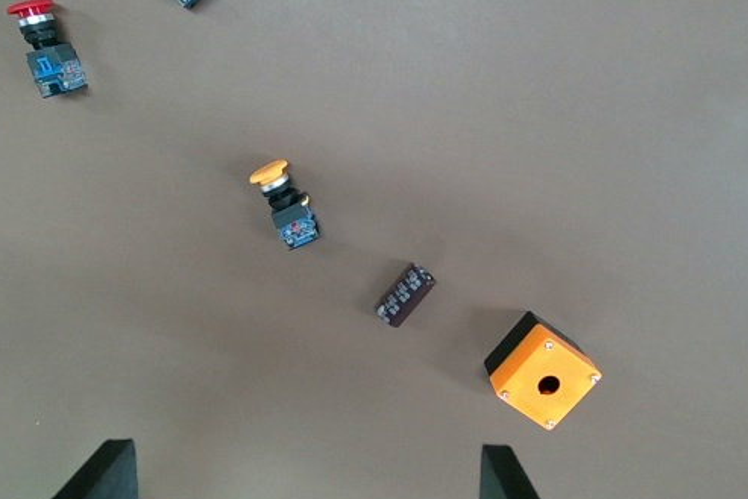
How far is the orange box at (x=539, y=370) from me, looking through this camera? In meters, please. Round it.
Approx. 0.56 m.
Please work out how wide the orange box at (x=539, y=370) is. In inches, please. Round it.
Approx. 4 in.
